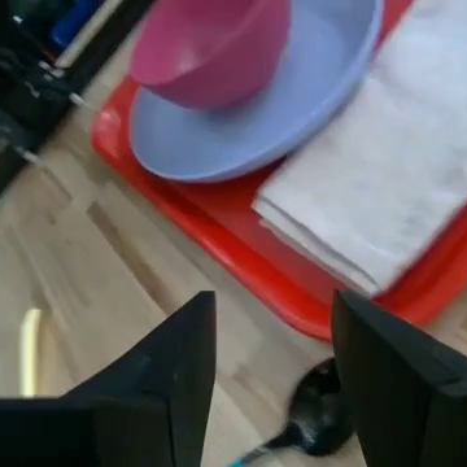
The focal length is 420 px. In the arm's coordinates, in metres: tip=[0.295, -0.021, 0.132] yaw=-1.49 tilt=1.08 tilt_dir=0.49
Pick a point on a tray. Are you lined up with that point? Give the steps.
Tray: pixel (208, 208)
Spot straight below the gripper: (425, 401)
Offset right in the picture: about -0.131 m
Offset up in the picture: about 0.168 m
Picture right, in the arm's axes = (cos(yaw), sin(yaw)) = (cos(-1.49), sin(-1.49)) = (0.081, -0.997)
Picture up, in the arm's axes = (-sin(yaw), cos(yaw)) = (0.997, 0.081)
Move = offset right * picture right + offset up * picture up = -0.131 * (0.081, -0.997) + 0.168 * (0.997, 0.081) = (0.157, 0.144) m
Target = tip + move = (0.295, -0.021) + (0.157, 0.144) = (0.452, 0.123) m
Distance to move = sqrt(0.157^2 + 0.144^2) = 0.213 m
Lined up (within 0.02 m)? 0.213 >= 0.02, so no
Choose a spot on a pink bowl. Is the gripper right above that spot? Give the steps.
Pink bowl: pixel (208, 57)
Spot straight below the gripper: (425, 401)
Offset right in the picture: about -0.066 m
Offset up in the picture: about 0.219 m
Picture right, in the arm's axes = (cos(yaw), sin(yaw)) = (cos(-1.49), sin(-1.49)) = (0.081, -0.997)
Picture up, in the arm's axes = (-sin(yaw), cos(yaw)) = (0.997, 0.081)
Move = offset right * picture right + offset up * picture up = -0.066 * (0.081, -0.997) + 0.219 * (0.997, 0.081) = (0.213, 0.084) m
Target = tip + move = (0.295, -0.021) + (0.213, 0.084) = (0.508, 0.063) m
Distance to move = sqrt(0.213^2 + 0.084^2) = 0.229 m
Lined up (within 0.02 m)? 0.229 >= 0.02, so no
